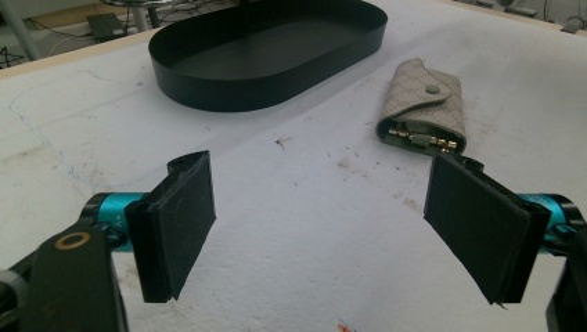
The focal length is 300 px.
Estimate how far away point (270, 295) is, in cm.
14.5
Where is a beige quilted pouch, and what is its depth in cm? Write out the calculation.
Pixel: (421, 125)
Opposite edges: (388, 96), (463, 121)
Apparent span = sqrt((463 - 388)^2 + (121 - 96)^2) = 79 px
Actual span ≈ 5.8 cm
Depth = focal length * actual span / apparent span = 300 * 5.8 / 79 = 22.0 cm
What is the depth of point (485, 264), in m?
0.076
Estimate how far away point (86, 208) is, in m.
0.080
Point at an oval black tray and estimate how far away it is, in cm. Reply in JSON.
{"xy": [238, 57], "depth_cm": 33.0}
